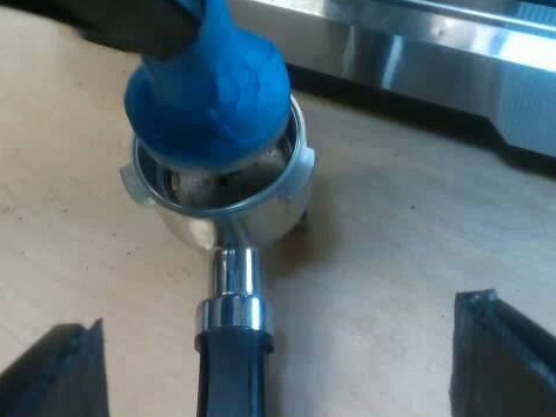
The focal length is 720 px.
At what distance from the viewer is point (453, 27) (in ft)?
0.88

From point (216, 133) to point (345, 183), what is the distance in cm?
11.0

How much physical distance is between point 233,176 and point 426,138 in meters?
0.12

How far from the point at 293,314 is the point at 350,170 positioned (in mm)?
71

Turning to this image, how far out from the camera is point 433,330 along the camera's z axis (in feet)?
0.85

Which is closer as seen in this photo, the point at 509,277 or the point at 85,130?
the point at 509,277

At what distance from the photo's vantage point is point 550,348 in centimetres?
9.3

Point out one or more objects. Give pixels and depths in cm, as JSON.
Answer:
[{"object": "blue tamper", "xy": [210, 103], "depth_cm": 19.7}, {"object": "metal holder", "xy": [221, 213], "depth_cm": 22.4}]

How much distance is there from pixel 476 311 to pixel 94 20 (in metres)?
0.10

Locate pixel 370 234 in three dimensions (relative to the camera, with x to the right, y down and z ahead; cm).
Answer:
(3.7, 1.0, 28.5)

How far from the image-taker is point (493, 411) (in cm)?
10.3

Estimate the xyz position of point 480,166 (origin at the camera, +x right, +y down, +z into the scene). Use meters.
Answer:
(0.083, -0.017, 0.297)

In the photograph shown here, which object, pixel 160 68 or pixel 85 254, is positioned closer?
pixel 160 68

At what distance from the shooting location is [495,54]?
260mm

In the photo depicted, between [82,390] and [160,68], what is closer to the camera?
[82,390]

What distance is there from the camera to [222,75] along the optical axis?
19.2cm

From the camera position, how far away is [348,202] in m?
0.30

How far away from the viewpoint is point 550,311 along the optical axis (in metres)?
0.26
